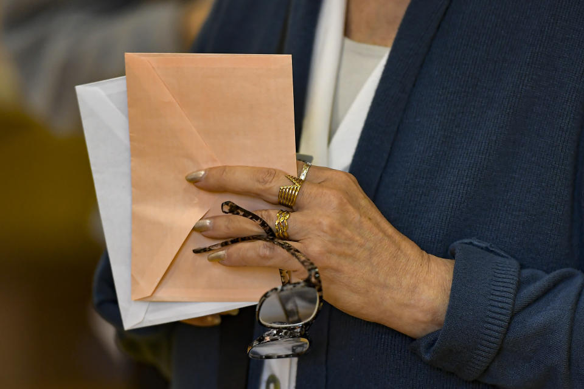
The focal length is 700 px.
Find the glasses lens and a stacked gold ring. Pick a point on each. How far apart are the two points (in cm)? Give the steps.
Glasses lens: pixel (280, 348), depth ≈ 44.5 cm
Stacked gold ring: pixel (289, 192), depth ≈ 44.7 cm
Offset across the image ≈ 9.9 cm
Depth offset = 44.7 - 44.5 = 0.2 cm
Straight-line distance = √(offset across the image² + depth offset²) = √(9.9² + 0.2²) = 9.9 cm
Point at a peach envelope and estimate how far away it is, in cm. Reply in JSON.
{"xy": [196, 140], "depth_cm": 45.6}
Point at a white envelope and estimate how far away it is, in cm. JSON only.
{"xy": [119, 201], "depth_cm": 47.8}
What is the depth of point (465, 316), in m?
0.46
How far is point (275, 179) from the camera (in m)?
0.45
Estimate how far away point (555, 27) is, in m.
0.51
